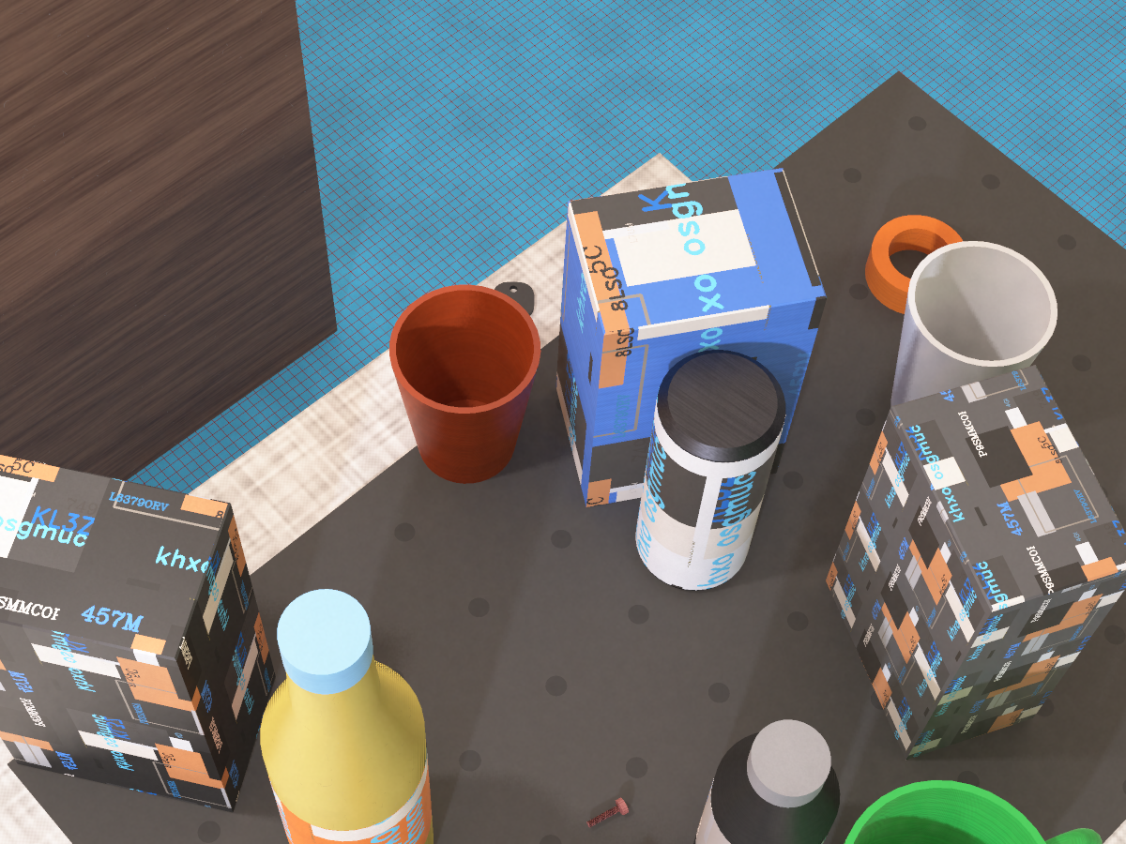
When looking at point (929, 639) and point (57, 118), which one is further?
point (57, 118)

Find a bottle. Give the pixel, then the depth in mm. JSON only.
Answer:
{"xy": [772, 790], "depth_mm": 697}

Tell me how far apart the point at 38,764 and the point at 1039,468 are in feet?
1.440

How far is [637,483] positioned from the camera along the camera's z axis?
88.2 centimetres

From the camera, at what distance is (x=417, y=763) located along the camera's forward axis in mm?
686

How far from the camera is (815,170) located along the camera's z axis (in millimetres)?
997

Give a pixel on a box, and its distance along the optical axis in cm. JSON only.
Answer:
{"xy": [975, 560], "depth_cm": 70.5}

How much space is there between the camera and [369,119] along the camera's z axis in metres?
1.771

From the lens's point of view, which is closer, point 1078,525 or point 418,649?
point 1078,525

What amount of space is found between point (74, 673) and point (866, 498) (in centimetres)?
32.8

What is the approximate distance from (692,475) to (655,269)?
0.086 meters

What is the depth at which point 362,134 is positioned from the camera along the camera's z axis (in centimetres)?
176.2

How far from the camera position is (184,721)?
0.721 m

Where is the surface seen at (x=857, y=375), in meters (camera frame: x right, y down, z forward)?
(0.146, -0.023, 0.935)

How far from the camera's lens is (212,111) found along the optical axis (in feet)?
4.290

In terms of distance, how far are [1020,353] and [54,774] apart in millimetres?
475

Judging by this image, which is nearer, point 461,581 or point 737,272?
point 737,272

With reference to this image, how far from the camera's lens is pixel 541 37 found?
1.827 m

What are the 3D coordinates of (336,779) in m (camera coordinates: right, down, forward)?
(-0.080, 0.126, 0.664)
